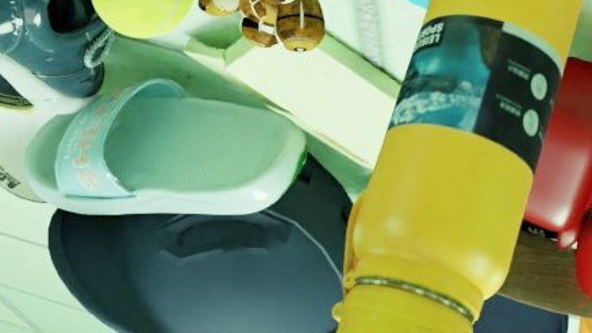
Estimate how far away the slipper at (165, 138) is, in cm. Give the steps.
Opposite edges: (27, 147), (306, 147)
Physical size across the view ≈ 20.7 cm
Size in the image = 306 - 27 = 279 px
Focal length ≈ 1240 px
Depth = focal length * physical size / size in the image = 1240 * 20.7 / 279 = 92.0 cm
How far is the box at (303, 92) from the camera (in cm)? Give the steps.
Opposite edges: (189, 40), (376, 161)
Physical size across the view ≈ 16.0 cm
Size in the image = sqrt((376 - 189)^2 + (161 - 40)^2) = 223 px
Depth = focal length * physical size / size in the image = 1240 * 16.0 / 223 = 89.0 cm
